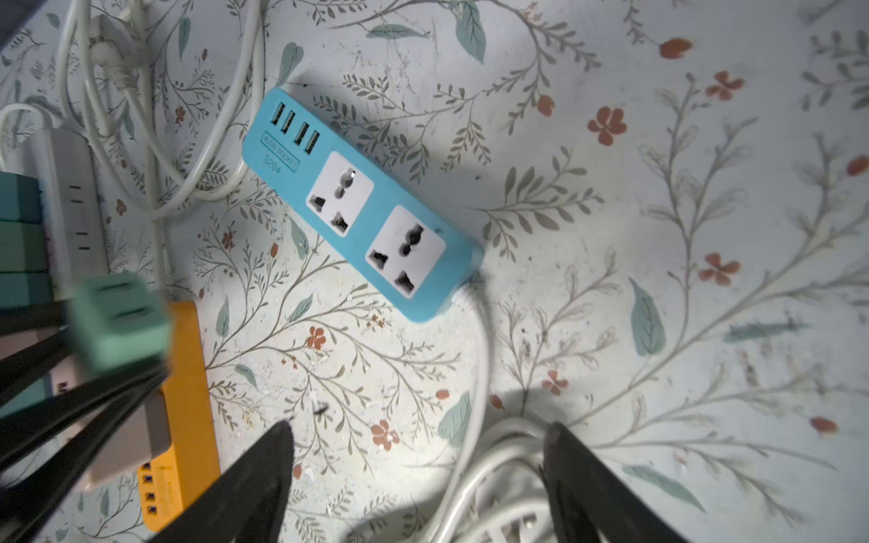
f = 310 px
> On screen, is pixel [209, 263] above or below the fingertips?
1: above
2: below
1
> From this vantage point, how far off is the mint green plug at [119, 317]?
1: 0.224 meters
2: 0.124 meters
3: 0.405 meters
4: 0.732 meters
2
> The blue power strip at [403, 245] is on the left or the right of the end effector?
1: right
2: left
2
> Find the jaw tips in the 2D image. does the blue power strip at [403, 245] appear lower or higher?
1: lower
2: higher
2
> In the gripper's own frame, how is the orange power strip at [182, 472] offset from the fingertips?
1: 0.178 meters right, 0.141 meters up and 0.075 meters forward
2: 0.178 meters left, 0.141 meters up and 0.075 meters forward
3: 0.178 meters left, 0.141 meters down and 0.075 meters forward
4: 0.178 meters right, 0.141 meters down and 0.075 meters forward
3
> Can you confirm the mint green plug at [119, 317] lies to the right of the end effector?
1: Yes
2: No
2
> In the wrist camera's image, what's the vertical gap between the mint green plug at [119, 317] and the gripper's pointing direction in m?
0.015 meters up
